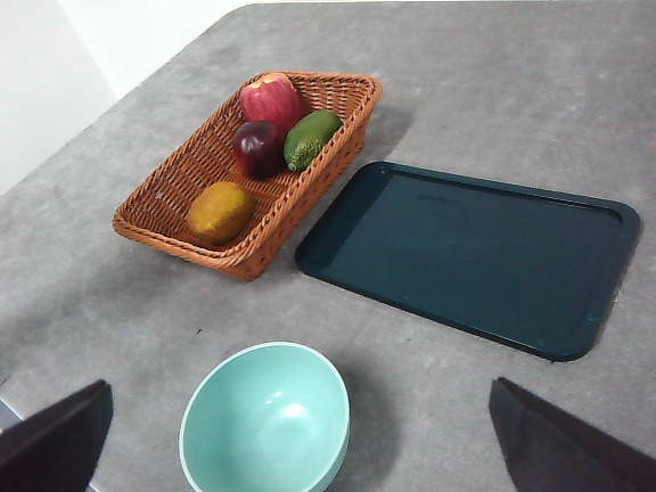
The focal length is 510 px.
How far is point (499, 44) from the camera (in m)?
0.650
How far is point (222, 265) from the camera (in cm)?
44.7
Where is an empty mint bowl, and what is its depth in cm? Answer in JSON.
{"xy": [264, 428], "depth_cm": 38.7}
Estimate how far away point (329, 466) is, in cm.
30.5
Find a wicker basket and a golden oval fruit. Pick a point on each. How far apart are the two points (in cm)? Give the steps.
Wicker basket: at (172, 215), depth ≈ 57.9 cm
Golden oval fruit: at (220, 211), depth ≈ 50.8 cm
Gap in the image plane ≈ 6.5 cm
Depth gap = 57.9 − 50.8 = 7.1 cm
Straight-line distance = √(gap in the image plane² + depth gap²) = √(6.5² + 7.1²) = 9.6 cm
